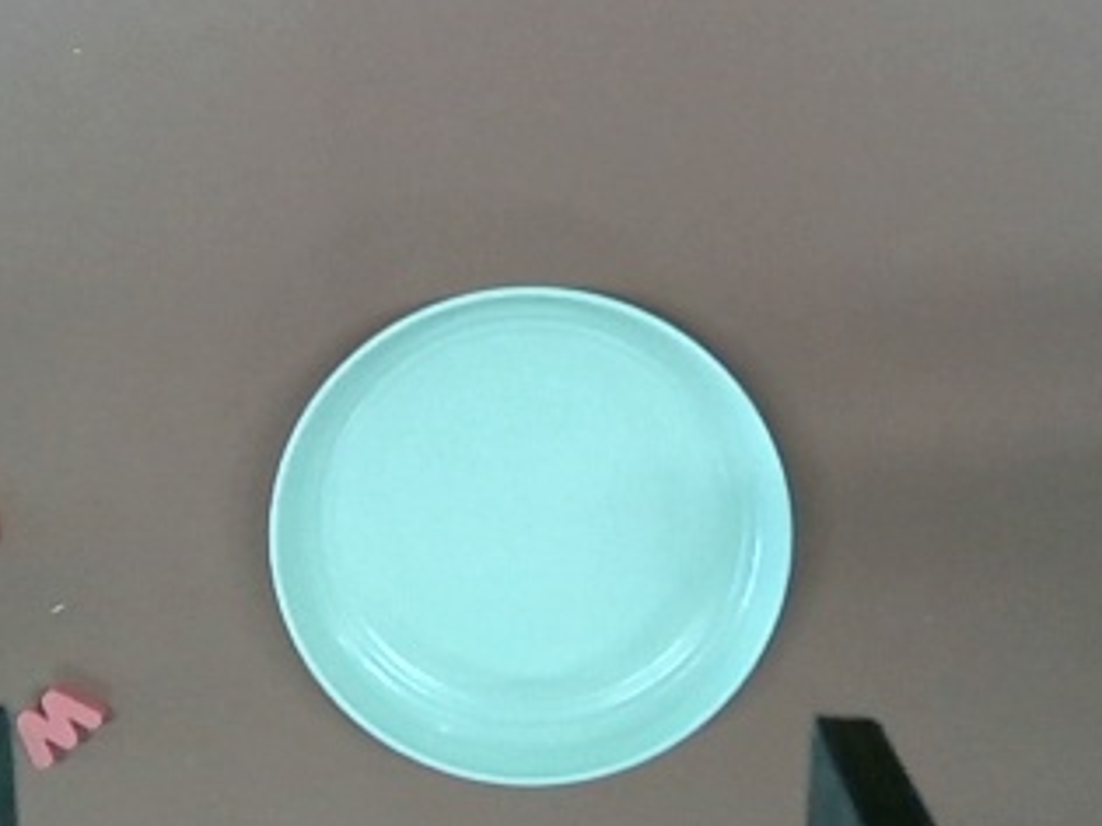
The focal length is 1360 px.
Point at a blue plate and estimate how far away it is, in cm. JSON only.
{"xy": [530, 509], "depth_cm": 53.5}
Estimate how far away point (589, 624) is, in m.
0.542
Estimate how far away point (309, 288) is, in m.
0.526
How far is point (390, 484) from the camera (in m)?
0.533
